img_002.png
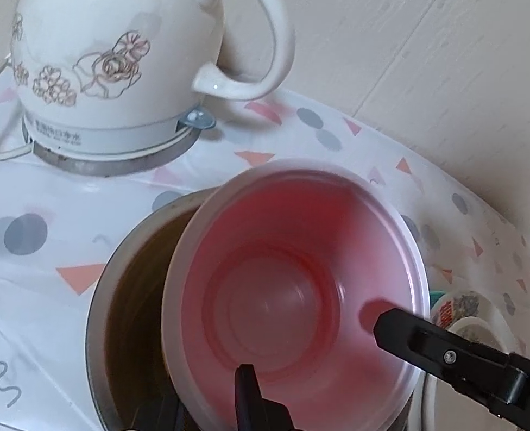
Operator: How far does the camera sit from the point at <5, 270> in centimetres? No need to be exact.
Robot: about 16 centimetres
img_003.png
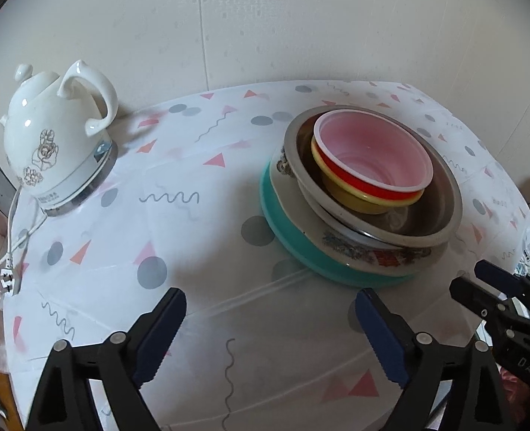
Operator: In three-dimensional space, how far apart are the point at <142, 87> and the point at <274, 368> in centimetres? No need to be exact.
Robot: about 43 centimetres
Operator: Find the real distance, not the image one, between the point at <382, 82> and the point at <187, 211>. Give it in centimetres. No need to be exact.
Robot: about 58 centimetres
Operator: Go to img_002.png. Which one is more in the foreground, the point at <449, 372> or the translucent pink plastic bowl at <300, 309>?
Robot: the point at <449, 372>
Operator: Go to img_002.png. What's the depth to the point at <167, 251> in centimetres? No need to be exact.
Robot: about 16 centimetres
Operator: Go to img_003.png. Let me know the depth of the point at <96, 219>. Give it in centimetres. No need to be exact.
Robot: about 21 centimetres
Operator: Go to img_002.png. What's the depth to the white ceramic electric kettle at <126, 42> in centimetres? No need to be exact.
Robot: about 15 centimetres
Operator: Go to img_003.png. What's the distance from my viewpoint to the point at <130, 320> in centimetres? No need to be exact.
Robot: about 15 centimetres
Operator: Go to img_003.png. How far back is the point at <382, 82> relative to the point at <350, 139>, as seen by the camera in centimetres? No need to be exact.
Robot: about 25 centimetres
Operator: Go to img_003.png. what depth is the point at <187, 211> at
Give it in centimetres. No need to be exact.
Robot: about 22 centimetres
